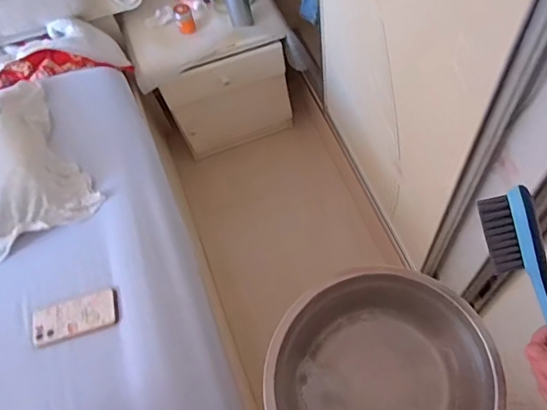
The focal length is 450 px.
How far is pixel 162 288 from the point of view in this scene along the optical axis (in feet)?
3.057

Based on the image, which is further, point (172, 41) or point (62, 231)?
point (172, 41)

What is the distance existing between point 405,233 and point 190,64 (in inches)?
32.45

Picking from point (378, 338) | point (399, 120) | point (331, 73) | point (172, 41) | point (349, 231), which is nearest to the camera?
point (378, 338)

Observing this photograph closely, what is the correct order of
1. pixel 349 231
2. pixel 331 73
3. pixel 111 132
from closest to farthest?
pixel 111 132 < pixel 331 73 < pixel 349 231

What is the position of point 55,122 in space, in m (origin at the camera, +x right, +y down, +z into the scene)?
(-0.524, -0.196, 1.215)

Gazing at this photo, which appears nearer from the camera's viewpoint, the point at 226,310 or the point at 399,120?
the point at 399,120

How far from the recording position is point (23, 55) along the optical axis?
1.324 metres

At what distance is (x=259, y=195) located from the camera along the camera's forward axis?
70.79 inches

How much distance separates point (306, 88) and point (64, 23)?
0.810 m

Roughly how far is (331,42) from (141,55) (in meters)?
0.599

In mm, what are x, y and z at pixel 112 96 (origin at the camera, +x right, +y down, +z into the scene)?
(-388, -263, 1210)

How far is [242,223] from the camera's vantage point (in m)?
1.762

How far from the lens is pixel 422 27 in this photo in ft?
2.504

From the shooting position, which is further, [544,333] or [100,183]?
[100,183]

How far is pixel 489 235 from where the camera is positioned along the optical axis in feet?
1.025

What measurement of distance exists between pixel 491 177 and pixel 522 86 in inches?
9.16

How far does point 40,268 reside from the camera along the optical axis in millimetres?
1023

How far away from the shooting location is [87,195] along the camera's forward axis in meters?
1.086

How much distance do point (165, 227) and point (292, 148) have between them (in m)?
0.905

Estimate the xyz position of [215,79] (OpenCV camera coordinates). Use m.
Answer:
(-0.170, -0.393, 1.504)

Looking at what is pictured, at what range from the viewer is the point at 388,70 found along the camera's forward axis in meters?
0.961

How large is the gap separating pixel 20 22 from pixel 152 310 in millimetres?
977
